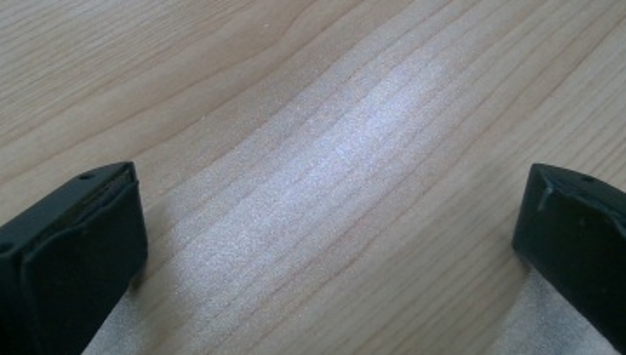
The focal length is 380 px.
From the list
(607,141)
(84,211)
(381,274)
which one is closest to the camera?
(84,211)

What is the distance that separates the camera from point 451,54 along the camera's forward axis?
127 millimetres

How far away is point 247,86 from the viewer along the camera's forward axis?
0.118m

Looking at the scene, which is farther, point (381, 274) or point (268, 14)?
point (268, 14)

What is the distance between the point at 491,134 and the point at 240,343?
0.305ft

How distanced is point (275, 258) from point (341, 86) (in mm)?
58

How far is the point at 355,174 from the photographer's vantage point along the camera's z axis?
108 millimetres

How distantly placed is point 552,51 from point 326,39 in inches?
3.05

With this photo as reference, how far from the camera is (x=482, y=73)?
12.5 cm

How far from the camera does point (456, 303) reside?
0.315ft

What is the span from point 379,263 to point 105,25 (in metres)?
0.116

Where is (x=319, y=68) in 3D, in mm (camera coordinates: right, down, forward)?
(2, -35, 122)

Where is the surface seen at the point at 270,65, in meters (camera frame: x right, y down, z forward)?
(-0.014, -0.036, 0.121)

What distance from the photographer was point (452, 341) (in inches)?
3.64

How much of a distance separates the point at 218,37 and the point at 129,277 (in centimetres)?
8.2

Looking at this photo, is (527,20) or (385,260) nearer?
(385,260)

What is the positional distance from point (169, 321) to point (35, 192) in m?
0.052

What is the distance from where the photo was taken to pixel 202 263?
0.096m

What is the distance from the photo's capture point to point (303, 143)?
0.111 m

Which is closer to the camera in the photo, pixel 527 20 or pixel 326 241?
pixel 326 241

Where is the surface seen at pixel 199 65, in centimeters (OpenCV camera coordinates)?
(-3.6, -3.6, 12.0)

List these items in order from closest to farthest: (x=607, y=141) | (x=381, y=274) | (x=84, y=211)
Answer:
(x=84, y=211) < (x=381, y=274) < (x=607, y=141)

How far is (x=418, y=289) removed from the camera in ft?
0.317
